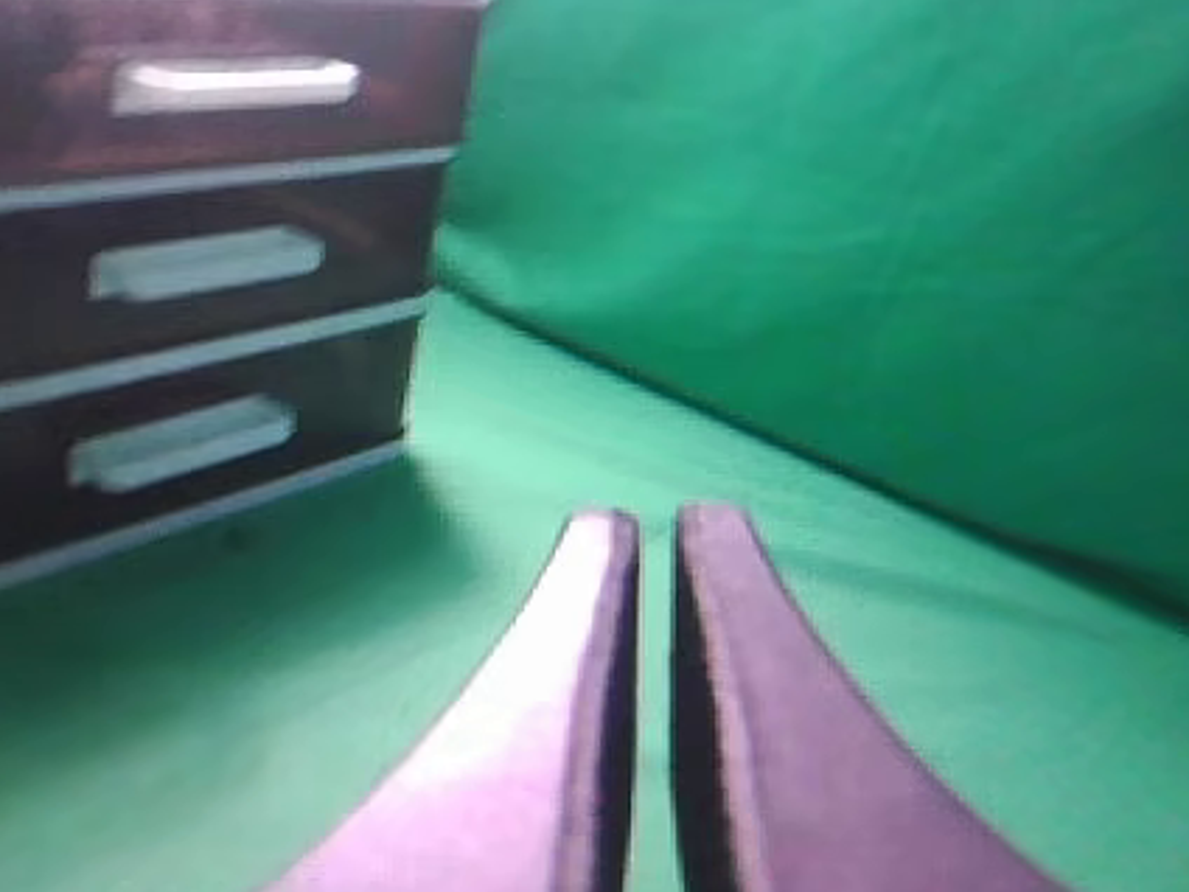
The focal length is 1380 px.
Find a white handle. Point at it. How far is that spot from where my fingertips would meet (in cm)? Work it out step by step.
Where the fingertips would meet: at (664, 615), depth: about 12.0 cm
White handle: at (150, 85), depth: about 55.9 cm
Forward = object depth - fingertip depth = 55.9 - 12.0 = 43.9 cm
Right of the fingertips: about -20.0 cm
Down from the fingertips: about -9.9 cm
Total distance = sqrt(forward^2 + right^2 + down^2) = sqrt(43.9^2 + (-20.0)^2 + (-9.9)^2) = 49.2 cm
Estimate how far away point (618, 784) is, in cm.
8.2
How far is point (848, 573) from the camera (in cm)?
76.7
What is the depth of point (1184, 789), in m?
0.646
